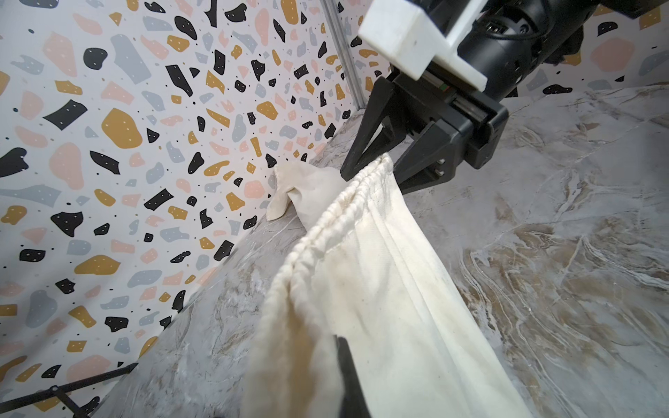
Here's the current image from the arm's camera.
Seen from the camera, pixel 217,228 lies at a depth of 599 mm.
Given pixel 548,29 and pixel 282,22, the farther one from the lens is pixel 282,22.
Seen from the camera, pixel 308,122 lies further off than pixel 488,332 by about 438 mm.
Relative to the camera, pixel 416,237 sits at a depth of 176 mm.
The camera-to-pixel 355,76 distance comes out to 792 mm.
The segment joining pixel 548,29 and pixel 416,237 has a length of 162 mm.
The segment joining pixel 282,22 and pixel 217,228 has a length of 527 mm.
